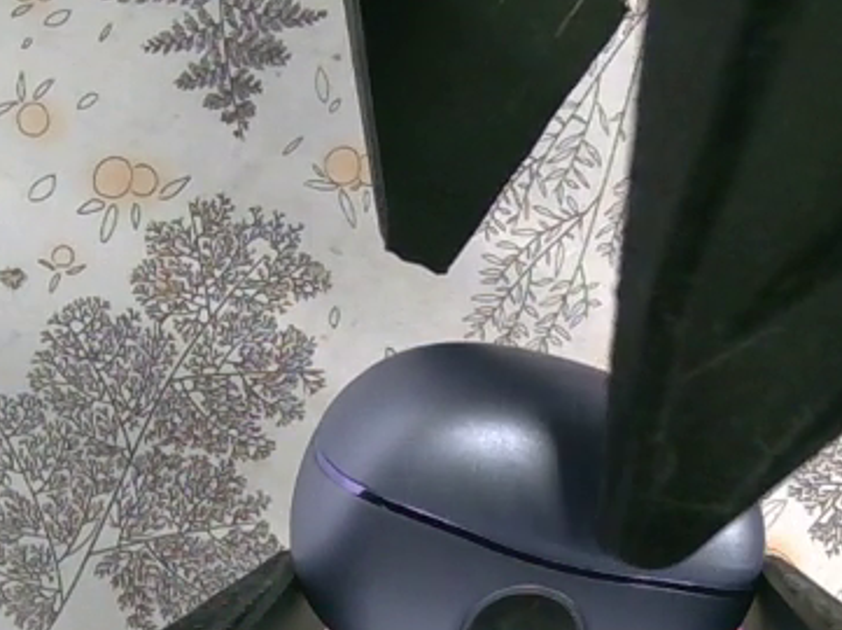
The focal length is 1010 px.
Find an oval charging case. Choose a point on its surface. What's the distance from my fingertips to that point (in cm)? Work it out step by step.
Where the fingertips would meet: pixel (528, 578), depth ≈ 14.9 cm
Oval charging case: pixel (460, 579), depth ≈ 12.3 cm
Ahead = object depth − fingertip depth = 12.3 − 14.9 = -2.6 cm
Right of the fingertips ≈ -0.8 cm
Down from the fingertips ≈ -0.3 cm
Total distance = √(ahead² + right² + down²) = √((-2.6)² + (-0.8)² + (-0.3)²) = 2.7 cm
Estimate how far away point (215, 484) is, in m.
0.275
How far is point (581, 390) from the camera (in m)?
0.127
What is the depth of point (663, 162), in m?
0.076
